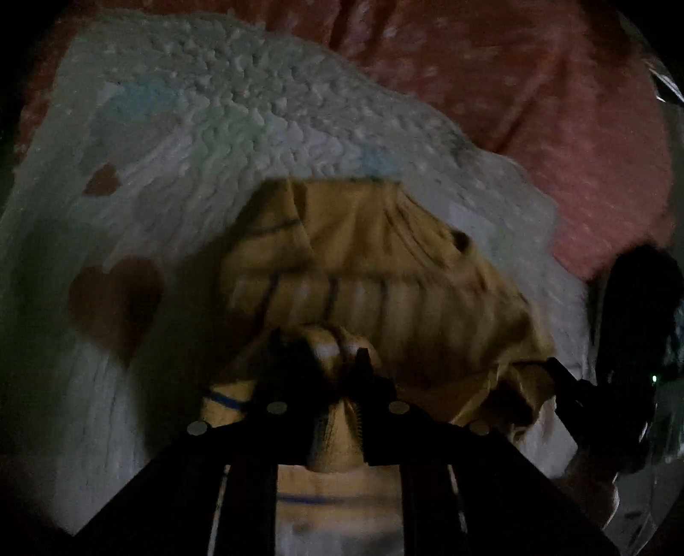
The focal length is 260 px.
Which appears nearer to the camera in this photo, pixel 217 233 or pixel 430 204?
pixel 217 233

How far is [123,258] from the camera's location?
0.488 feet

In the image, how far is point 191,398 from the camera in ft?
0.457

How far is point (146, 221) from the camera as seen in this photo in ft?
0.547

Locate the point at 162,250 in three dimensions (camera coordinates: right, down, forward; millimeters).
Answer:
(-137, -28, 167)

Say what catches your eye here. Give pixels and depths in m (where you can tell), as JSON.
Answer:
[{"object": "yellow garment", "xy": [384, 273]}, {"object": "white quilt", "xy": [256, 107], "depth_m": 0.201}, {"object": "red dotted bedsheet", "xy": [556, 107]}]

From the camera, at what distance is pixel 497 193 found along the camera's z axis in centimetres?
30.2

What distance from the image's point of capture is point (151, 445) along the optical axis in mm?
112

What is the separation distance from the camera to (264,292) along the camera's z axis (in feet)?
0.553

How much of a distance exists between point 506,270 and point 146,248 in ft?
1.378

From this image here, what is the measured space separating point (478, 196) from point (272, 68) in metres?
0.295

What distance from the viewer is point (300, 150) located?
0.754 feet

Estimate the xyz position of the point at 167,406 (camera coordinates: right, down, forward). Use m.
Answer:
(-0.111, 0.077, 0.130)

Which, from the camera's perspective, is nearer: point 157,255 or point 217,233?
point 157,255

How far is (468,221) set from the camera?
0.312 metres

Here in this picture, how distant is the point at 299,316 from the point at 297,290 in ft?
0.059

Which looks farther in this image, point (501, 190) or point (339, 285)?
point (501, 190)

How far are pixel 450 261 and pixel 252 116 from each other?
0.828 feet
